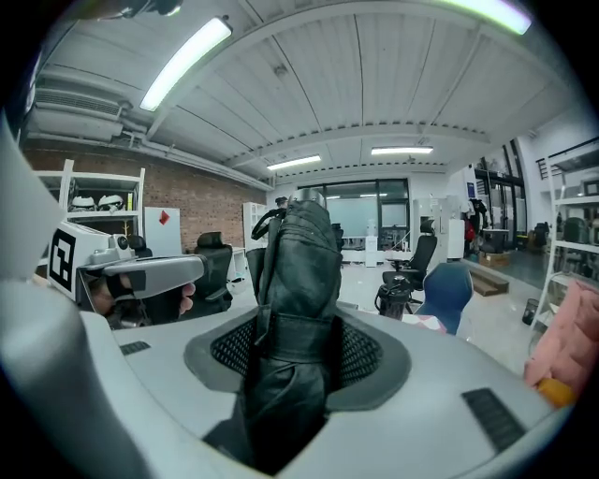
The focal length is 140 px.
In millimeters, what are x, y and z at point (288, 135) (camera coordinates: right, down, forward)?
(-183, -2002, 2376)

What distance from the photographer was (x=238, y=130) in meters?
2.067

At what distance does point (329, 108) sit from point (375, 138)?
1.316 m

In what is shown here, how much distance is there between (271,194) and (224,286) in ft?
13.994

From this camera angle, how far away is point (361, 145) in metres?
2.668

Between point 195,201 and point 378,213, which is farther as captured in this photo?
point 378,213

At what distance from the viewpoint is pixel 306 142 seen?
93.98 inches

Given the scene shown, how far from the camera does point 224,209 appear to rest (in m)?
3.355

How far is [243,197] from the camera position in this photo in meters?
4.007

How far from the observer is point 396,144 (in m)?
2.405

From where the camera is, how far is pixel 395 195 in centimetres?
381.3

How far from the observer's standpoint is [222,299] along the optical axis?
3.653 feet

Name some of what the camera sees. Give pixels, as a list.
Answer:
- folded umbrella (295,299)

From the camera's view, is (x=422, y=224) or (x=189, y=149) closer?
(x=422, y=224)

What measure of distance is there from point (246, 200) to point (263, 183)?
75.1 cm

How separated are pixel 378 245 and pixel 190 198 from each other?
5192 mm

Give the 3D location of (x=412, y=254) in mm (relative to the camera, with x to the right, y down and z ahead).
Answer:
(3367, 478, 3514)

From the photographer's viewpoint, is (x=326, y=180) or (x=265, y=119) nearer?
(x=265, y=119)
